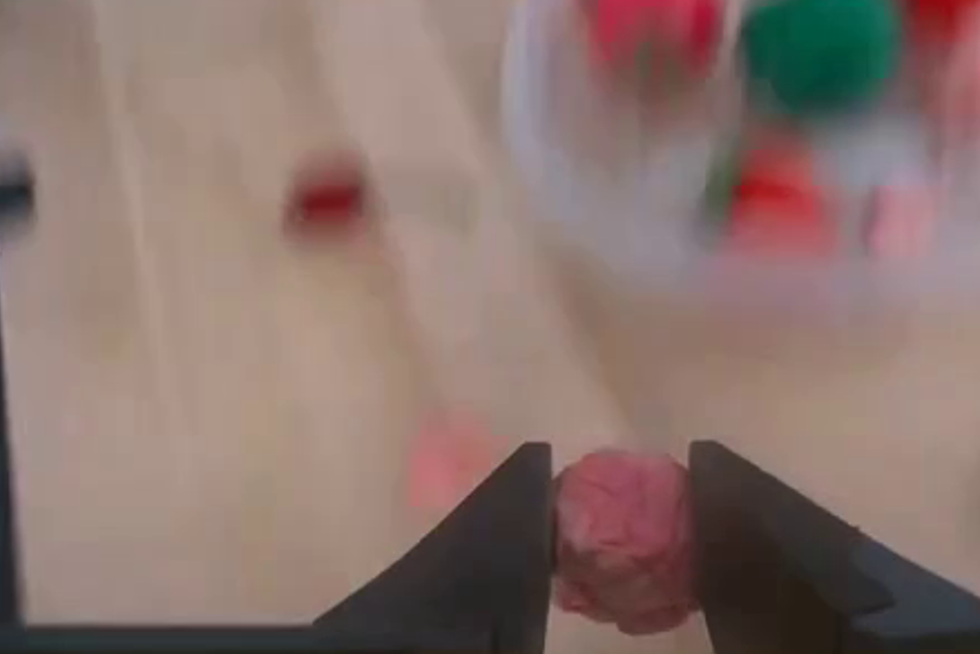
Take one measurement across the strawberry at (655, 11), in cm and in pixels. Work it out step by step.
Physical span ≈ 4.4 cm
Edges: (583, 11), (722, 11)
Span in pixels = 722 - 583 = 139 px
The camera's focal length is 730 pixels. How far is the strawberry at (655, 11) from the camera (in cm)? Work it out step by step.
Distance from the camera = focal length * physical span / span in pixels = 730 * 4.4 / 139 = 23.1 cm
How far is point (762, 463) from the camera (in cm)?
20.4
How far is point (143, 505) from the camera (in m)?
0.229
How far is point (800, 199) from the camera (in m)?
0.215
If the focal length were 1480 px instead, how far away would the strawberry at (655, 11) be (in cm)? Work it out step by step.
Distance from the camera = focal length * physical span / span in pixels = 1480 * 4.4 / 139 = 46.8 cm
